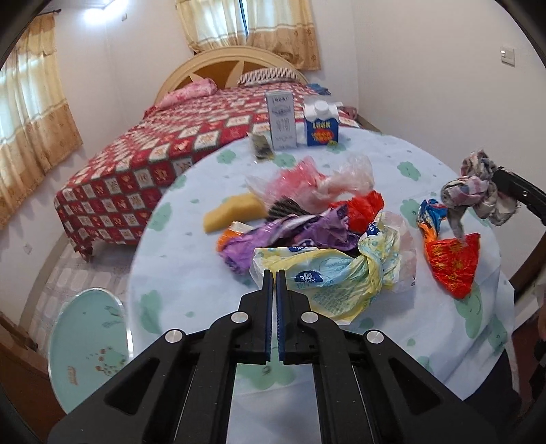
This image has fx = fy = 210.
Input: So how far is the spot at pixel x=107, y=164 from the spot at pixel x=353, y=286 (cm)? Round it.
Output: Somewhere around 105 centimeters.
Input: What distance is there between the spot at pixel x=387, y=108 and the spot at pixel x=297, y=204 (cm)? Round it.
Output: They're about 198 centimeters apart.
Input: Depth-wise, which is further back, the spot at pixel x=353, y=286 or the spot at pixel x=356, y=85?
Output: The spot at pixel x=356, y=85 is deeper.
